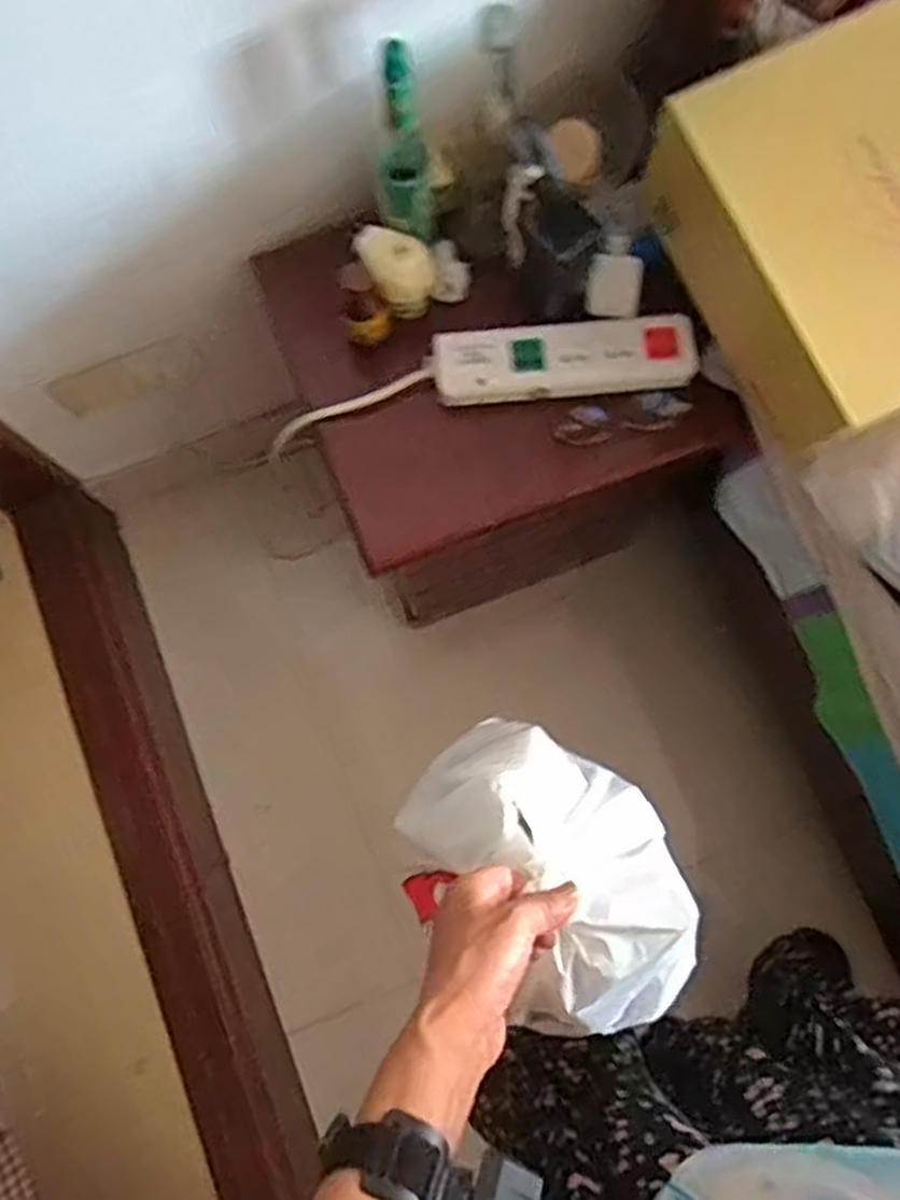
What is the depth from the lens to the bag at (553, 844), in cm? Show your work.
Opposite edges: (471, 728), (647, 1024)
Physical size across the view ~ 24.6 cm
Apparent size = sqrt((647 - 471)**2 + (1024 - 728)**2) = 344 px
Focal length ~ 840 px
Distance from the camera = focal length * physical size / apparent size = 840 * 24.6 / 344 = 60.1 cm
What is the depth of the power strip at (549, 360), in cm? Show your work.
Opposite edges: (431, 372), (697, 349)
Physical size across the view ~ 25.8 cm
Apparent size = sqrt((697 - 431)**2 + (372 - 349)**2) = 267 px
Distance from the camera = focal length * physical size / apparent size = 840 * 25.8 / 267 = 81.2 cm
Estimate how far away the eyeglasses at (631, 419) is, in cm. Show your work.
Opposite edges: (554, 429), (692, 406)
Physical size across the view ~ 13.8 cm
Apparent size = sqrt((692 - 554)**2 + (429 - 406)**2) = 140 px
Distance from the camera = focal length * physical size / apparent size = 840 * 13.8 / 140 = 82.8 cm
